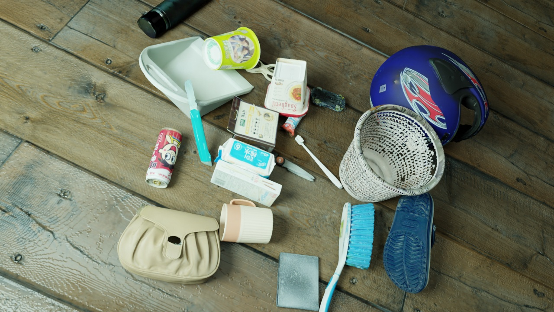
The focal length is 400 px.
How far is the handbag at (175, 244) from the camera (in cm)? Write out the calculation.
Edge pixels: (117, 244), (220, 244)
Real size ≈ 21.1 cm
Size in pixels = 220 - 117 = 103 px
Distance from the camera = focal length × real size / size in pixels = 400 × 21.1 / 103 = 81.9 cm
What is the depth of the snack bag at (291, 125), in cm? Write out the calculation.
Edge pixels: (304, 114), (291, 136)
Real size ≈ 6.7 cm
Size in pixels = √((304 - 291)² + (136 - 114)²) = 26 px
Distance from the camera = focal length × real size / size in pixels = 400 × 6.7 / 26 = 103.1 cm
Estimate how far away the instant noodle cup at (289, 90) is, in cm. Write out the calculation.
Edge pixels: (286, 58), (286, 116)
Real size ≈ 15.0 cm
Size in pixels = 116 - 58 = 58 px
Distance from the camera = focal length × real size / size in pixels = 400 × 15.0 / 58 = 103.4 cm
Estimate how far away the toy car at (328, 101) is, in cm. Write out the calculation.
Edge pixels: (310, 93), (345, 105)
Real size ≈ 10.3 cm
Size in pixels = √((345 - 310)² + (105 - 93)²) = 37 px
Distance from the camera = focal length × real size / size in pixels = 400 × 10.3 / 37 = 111.4 cm
